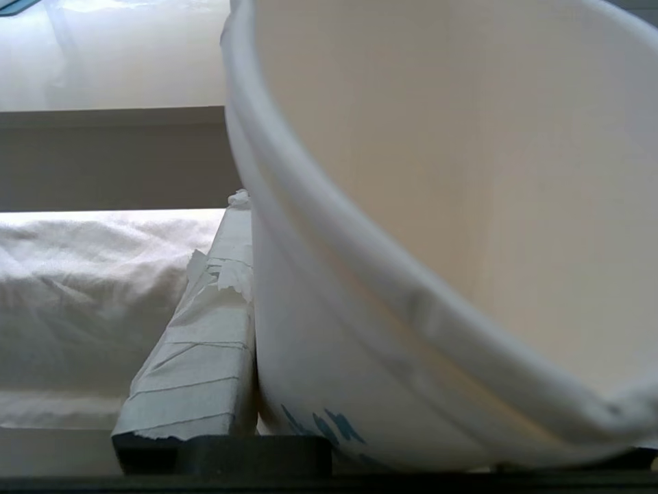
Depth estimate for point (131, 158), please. 36.9 centimetres
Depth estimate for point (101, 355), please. 66.6 centimetres
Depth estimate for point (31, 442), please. 71.1 centimetres
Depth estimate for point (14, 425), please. 66.9 centimetres
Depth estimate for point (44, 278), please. 64.0 centimetres
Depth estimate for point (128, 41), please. 46.2 centimetres
